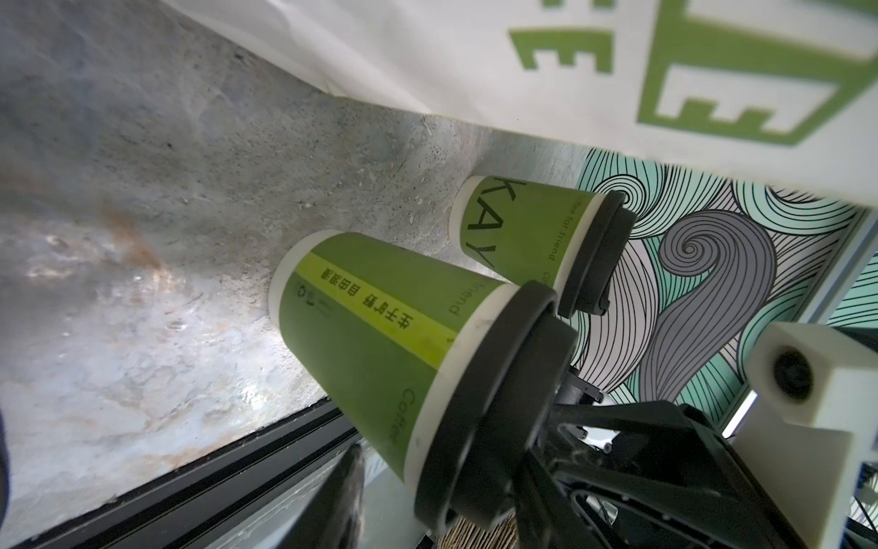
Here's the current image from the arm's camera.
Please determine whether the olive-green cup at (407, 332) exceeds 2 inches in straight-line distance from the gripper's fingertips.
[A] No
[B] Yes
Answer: [A]
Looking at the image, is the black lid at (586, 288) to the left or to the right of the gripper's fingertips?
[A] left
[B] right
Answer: [B]
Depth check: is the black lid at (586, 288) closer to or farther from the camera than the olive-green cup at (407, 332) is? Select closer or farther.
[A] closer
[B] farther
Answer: [B]
